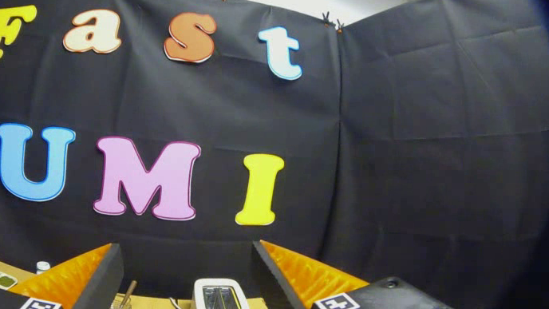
what is distance of the spot at (260, 215) to the camera
(Unit: metres)
Answer:
0.997 m
Work out how far the spot at (351, 246) is from the camera's viewpoint. (Unit: metres)
Answer:
1.017 m
The spot at (313, 184) closer than the spot at (94, 66)? Answer yes or no.
Answer:
no
The spot at (351, 246) to the spot at (313, 184), how far in metres?
Answer:
0.355 m
